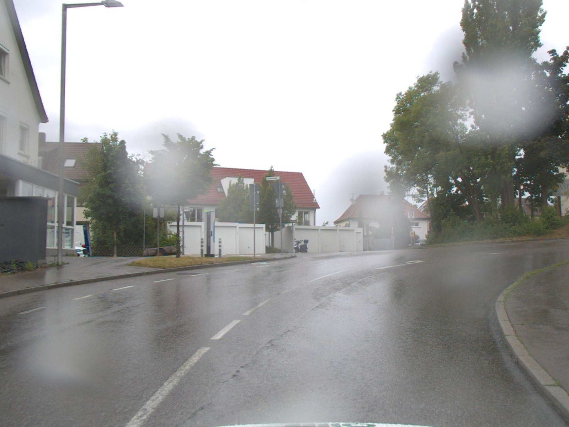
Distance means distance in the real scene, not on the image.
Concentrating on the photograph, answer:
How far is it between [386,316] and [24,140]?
2260 cm

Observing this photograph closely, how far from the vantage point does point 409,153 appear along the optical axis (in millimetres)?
45388

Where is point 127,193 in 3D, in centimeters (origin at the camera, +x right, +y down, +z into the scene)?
(-1045, -129, 3851)

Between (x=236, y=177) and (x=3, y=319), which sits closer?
(x=3, y=319)

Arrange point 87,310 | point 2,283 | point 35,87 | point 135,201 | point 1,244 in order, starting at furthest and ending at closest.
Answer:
point 135,201 > point 35,87 > point 1,244 > point 2,283 > point 87,310

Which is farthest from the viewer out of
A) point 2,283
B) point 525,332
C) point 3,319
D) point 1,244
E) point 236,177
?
point 236,177

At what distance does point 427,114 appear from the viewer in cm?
4111

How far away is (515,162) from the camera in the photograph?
47.9 m

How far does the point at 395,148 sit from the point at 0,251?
34951mm

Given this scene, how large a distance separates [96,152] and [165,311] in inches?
1449

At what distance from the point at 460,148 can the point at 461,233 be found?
6.72 metres

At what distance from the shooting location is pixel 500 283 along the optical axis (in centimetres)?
1323

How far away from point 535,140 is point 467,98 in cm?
689

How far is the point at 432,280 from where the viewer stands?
13.8m

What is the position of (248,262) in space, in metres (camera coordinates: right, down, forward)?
(-1.39, 1.80, 21.95)

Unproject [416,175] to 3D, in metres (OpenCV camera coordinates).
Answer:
(11.29, -3.13, 48.85)

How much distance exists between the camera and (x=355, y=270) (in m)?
17.4

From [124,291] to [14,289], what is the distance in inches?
85.8

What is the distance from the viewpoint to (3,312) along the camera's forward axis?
9.47 m

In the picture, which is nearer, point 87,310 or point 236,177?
point 87,310

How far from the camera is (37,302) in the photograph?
10595 millimetres

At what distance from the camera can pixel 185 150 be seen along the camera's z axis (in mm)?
22217
